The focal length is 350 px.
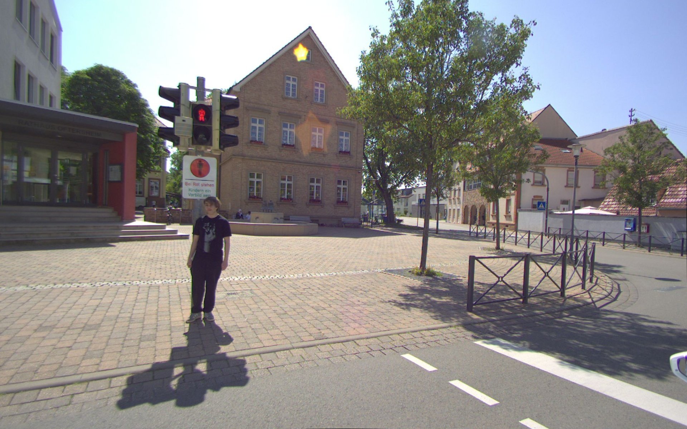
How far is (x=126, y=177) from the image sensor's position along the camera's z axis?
14.6 m

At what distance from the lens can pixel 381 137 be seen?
9821mm

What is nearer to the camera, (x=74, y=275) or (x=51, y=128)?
(x=74, y=275)

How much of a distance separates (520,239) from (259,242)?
1874 cm

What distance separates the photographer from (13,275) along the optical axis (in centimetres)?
664

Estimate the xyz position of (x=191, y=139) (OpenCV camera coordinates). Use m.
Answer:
(-2.07, -1.00, 4.72)

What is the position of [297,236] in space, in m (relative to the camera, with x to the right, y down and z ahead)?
(-2.33, 0.90, 16.94)

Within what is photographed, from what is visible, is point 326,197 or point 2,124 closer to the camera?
point 2,124

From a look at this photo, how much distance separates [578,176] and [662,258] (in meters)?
26.1

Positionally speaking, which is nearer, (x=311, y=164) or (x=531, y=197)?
(x=311, y=164)

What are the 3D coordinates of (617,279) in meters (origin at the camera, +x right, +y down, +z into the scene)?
(8.32, 1.83, 10.82)

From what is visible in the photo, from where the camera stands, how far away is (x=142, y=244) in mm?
11447

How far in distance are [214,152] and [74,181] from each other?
14.2 metres

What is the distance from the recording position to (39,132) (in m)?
14.2

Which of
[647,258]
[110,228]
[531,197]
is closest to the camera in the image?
[110,228]

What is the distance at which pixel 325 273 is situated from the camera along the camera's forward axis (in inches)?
330

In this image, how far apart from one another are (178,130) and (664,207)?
1332 inches

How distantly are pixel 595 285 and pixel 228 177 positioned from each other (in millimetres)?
24373

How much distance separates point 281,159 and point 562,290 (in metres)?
23.3

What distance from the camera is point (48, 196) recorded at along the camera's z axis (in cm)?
1465

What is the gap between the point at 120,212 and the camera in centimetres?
1443

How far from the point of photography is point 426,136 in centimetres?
909

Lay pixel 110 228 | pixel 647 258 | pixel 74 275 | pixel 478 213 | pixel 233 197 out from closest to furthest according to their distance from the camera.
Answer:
pixel 74 275 → pixel 110 228 → pixel 647 258 → pixel 233 197 → pixel 478 213
